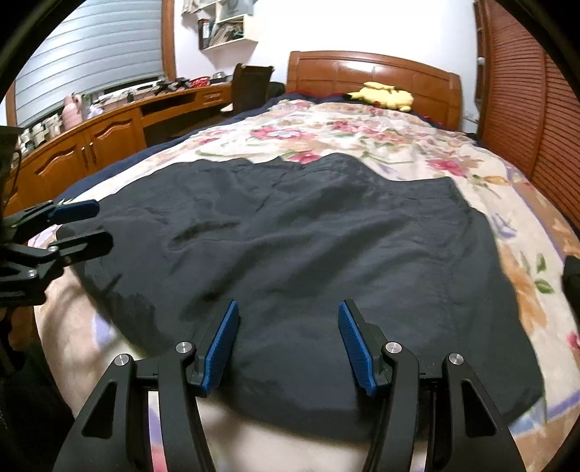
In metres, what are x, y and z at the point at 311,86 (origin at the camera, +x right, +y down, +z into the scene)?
(0.190, -1.297, 1.471)

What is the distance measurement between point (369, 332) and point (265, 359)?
50 millimetres

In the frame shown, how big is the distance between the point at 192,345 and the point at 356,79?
190.9cm

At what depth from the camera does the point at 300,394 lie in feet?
0.289

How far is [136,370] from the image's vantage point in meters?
0.060

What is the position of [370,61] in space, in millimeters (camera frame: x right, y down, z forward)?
(620, -1412, 1187)

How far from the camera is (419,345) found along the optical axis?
10.2 centimetres

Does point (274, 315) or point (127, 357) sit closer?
point (127, 357)

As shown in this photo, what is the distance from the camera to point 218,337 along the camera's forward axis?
82mm

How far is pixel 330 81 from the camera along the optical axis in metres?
1.405

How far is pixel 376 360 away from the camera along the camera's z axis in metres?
0.068

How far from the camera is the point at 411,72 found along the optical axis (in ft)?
3.640

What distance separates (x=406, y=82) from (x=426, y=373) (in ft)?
6.221

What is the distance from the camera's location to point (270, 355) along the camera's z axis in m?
0.101

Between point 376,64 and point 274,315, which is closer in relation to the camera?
point 274,315

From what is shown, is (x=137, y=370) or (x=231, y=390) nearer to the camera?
(x=137, y=370)

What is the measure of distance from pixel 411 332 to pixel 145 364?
0.131 m

